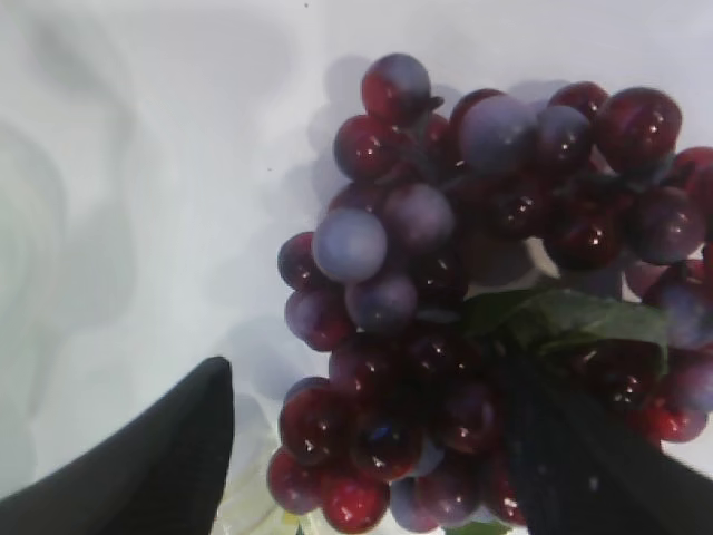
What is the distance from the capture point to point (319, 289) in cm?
15.3

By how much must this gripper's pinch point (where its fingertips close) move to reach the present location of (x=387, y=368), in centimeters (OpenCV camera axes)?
(0.5, -0.3, 1.2)

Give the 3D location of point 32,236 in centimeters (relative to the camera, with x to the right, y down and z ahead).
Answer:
(-12.4, -0.5, 21.2)

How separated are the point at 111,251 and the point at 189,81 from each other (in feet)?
0.230

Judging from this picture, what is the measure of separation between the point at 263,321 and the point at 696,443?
15.1 centimetres

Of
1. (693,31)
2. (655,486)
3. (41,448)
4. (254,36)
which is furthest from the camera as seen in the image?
(41,448)

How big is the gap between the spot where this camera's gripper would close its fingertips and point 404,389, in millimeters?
18

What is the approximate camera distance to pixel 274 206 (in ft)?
0.638

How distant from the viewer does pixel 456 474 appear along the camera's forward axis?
138mm

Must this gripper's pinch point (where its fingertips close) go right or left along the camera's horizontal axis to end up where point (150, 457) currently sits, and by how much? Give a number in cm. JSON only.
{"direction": "left", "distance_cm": 3.2}

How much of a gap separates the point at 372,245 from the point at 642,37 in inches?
4.40

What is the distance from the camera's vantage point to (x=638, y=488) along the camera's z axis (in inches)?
2.78

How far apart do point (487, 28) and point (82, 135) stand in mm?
148

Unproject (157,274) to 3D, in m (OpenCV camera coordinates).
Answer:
(-0.075, 0.010, 0.207)

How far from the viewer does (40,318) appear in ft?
0.714

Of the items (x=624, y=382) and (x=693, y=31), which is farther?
(x=693, y=31)

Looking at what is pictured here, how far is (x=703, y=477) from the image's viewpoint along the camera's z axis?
74mm

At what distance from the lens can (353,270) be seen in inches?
4.85

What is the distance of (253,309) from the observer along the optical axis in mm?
201

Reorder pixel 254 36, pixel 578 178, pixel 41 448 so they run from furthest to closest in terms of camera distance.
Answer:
pixel 41 448
pixel 254 36
pixel 578 178

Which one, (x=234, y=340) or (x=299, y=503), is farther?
(x=234, y=340)

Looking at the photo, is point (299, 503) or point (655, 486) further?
point (299, 503)

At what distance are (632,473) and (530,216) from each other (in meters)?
0.066

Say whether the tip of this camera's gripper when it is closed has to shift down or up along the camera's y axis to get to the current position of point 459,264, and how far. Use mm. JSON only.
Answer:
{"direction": "up", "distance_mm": 28}

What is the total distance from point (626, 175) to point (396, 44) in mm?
88

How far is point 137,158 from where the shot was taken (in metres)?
0.202

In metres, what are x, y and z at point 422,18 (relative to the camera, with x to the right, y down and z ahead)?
(0.021, -0.074, 0.177)
